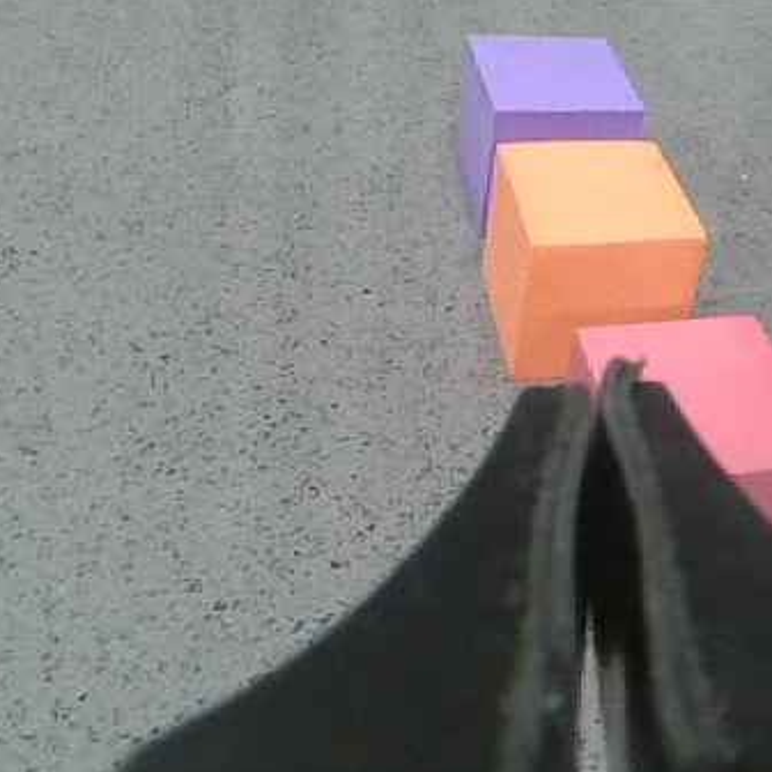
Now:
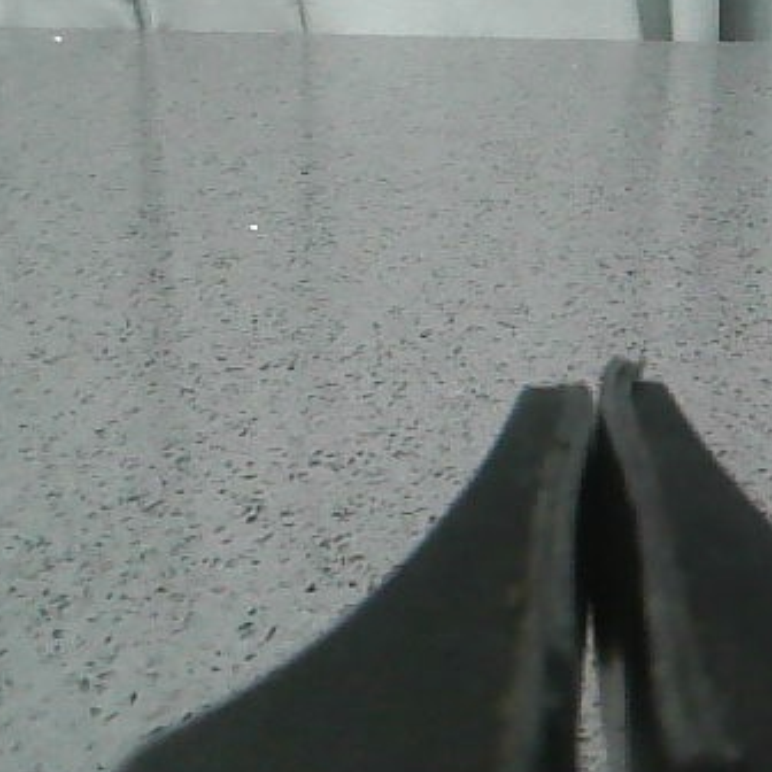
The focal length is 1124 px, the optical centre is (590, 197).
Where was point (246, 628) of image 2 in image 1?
out of view
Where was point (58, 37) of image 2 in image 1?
out of view
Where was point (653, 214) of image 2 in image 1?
[196, 263]
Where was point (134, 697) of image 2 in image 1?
out of view
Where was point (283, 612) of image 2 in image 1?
out of view
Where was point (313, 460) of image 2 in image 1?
out of view
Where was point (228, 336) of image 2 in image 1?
out of view
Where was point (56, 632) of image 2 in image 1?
out of view
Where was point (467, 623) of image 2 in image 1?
on the gripper
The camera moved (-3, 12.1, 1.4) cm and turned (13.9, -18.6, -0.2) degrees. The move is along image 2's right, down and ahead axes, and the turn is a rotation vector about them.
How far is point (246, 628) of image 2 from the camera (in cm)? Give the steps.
Match in image 1: out of view, so can't triangulate
Estimated depth ~ 21.8 cm
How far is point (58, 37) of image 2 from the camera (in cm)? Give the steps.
Match in image 1: out of view, so can't triangulate
Estimated depth ~ 63.9 cm
